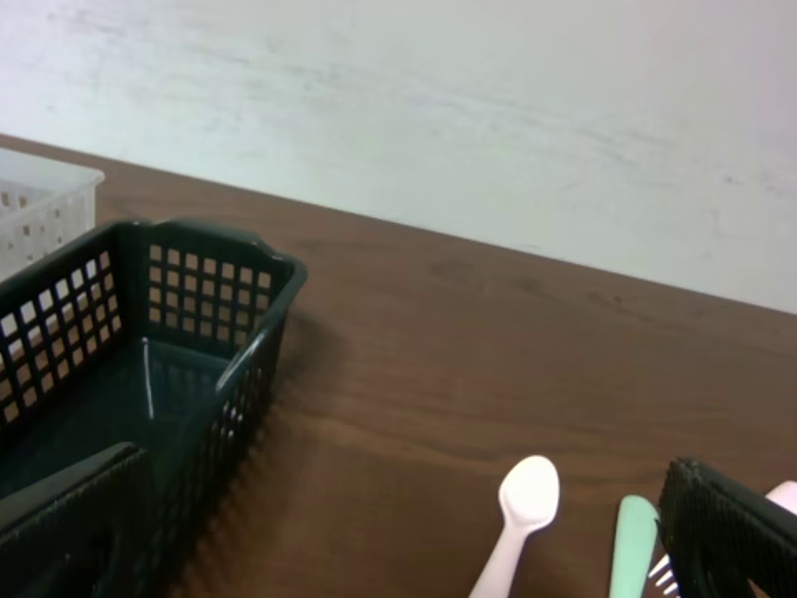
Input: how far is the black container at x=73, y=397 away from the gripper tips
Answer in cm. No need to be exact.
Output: 29
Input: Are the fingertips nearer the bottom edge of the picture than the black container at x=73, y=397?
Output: yes
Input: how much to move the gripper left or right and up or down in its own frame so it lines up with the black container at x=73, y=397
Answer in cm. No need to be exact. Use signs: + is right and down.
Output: -19, 11
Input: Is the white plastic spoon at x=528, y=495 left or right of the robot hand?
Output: right
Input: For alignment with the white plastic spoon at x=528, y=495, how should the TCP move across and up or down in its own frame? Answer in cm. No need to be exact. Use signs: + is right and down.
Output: 7, 16
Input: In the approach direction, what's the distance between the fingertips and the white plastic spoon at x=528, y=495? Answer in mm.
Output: 158
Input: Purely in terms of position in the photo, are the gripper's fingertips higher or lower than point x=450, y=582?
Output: higher
